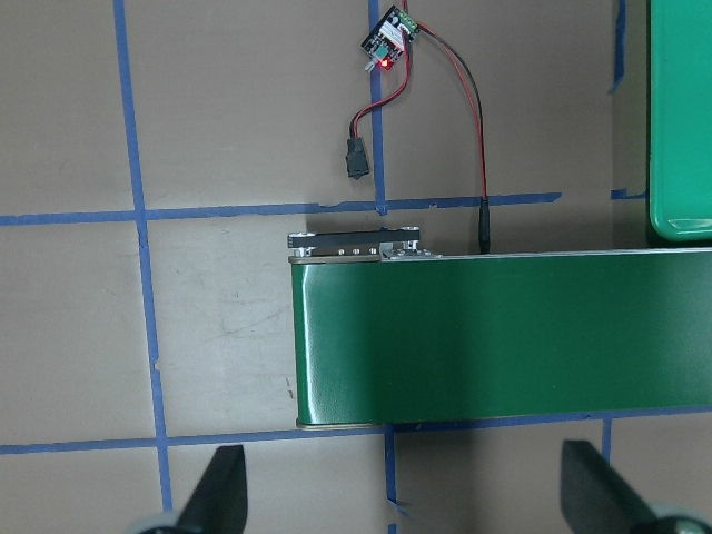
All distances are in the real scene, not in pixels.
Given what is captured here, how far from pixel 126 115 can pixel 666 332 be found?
1.807 ft

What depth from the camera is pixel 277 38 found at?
1.620 feet

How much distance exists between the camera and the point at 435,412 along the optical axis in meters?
0.476

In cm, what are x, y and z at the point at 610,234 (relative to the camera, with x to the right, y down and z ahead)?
(26.1, -3.6, 53.6)

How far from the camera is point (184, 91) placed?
49.6cm

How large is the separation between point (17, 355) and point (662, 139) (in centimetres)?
68.4

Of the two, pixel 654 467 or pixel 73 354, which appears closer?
pixel 73 354

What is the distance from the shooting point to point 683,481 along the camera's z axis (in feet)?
1.904

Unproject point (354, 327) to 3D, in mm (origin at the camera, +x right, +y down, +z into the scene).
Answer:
(-4, 53, 463)

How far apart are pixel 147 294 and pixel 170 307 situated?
0.027 m

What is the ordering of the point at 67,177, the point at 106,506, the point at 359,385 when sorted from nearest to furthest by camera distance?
1. the point at 359,385
2. the point at 67,177
3. the point at 106,506

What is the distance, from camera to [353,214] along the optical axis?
52.1cm

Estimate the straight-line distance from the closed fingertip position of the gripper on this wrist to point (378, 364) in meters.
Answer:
0.309

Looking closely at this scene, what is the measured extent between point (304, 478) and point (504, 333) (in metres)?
0.271

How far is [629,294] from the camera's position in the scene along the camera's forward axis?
471 mm

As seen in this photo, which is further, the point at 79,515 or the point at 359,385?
the point at 79,515

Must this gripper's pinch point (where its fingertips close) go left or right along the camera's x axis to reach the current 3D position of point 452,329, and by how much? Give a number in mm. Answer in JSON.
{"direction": "right", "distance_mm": 72}

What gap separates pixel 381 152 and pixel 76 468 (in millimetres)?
461

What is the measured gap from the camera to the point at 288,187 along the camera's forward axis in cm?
51.4

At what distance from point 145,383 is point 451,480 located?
344 mm

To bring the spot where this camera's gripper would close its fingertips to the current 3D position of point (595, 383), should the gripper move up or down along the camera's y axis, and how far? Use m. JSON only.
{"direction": "down", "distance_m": 0.049}

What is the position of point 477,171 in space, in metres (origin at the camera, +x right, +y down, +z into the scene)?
(0.120, -0.098, 0.521)

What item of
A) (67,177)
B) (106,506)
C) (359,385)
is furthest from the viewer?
(106,506)

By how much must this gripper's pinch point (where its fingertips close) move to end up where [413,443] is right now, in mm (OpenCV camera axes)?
(46, 131, 398)

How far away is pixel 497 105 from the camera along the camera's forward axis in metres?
0.513

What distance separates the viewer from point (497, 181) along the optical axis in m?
0.523

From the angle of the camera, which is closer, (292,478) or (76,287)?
(76,287)
